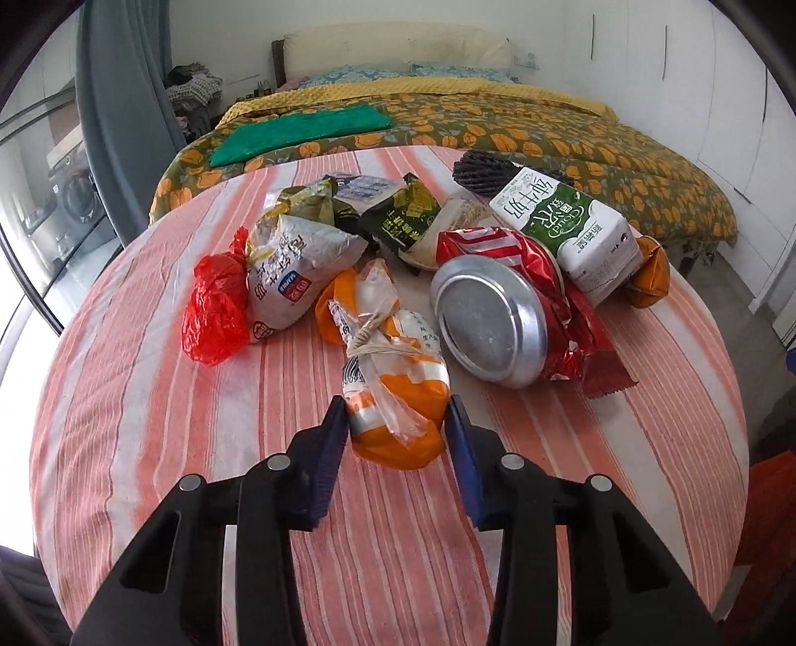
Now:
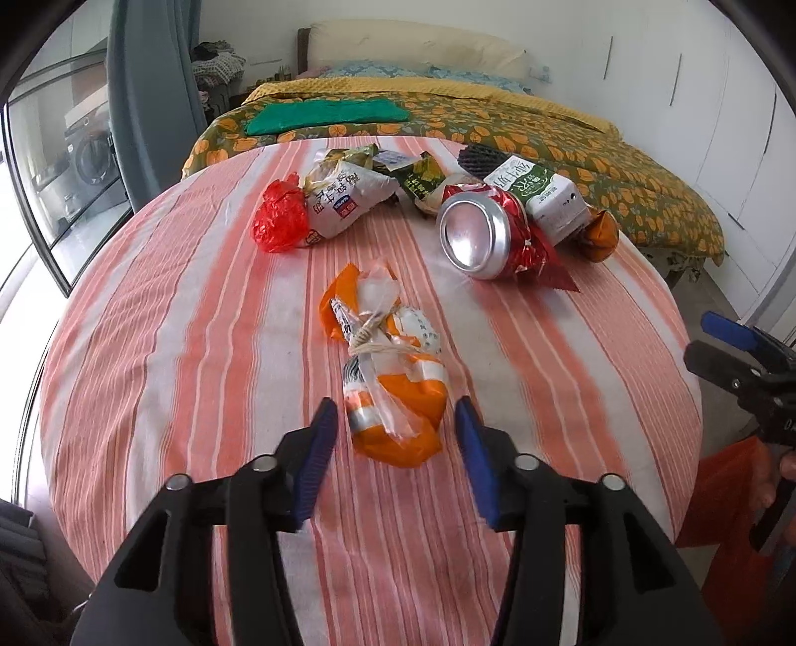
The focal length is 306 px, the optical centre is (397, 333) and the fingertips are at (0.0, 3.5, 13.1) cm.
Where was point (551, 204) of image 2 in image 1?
[596, 254]
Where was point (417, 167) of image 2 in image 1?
[399, 199]
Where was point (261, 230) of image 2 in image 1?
[189, 341]
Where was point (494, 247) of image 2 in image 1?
[521, 352]
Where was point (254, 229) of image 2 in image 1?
[183, 337]
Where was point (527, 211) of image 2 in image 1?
[561, 266]
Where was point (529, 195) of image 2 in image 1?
[561, 236]
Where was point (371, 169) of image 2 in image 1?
[328, 220]
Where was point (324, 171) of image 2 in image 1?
[264, 232]
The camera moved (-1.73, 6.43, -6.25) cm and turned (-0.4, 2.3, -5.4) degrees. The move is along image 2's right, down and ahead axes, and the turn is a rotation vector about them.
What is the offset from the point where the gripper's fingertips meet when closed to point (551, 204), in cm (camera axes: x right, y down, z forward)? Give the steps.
Match in image 1: (596, 254)
Lens distortion: too large to triangulate
Estimated depth ≈ 19.3 cm
Right of the camera ≈ 11.6 cm
Down from the camera ≈ -9.6 cm
Offset = (right, down, depth) − fingertips = (11.6, -9.6, 19.3) − (0.0, 3.5, 13.1) = (11.6, -13.1, 6.2) cm
If I closed now, would that point be between the fingertips? no
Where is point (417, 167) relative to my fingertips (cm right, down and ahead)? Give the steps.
Match in image 1: (399, 199)
Lens distortion: too large to triangulate
Estimated depth ≈ 26.8 cm
Right of the camera ≈ 2.0 cm
Down from the camera ≈ -16.2 cm
Offset = (right, down, depth) − fingertips = (2.0, -16.2, 26.8) − (0.0, 3.5, 13.1) = (2.0, -19.7, 13.7) cm
If I closed now, would that point be between the fingertips? no
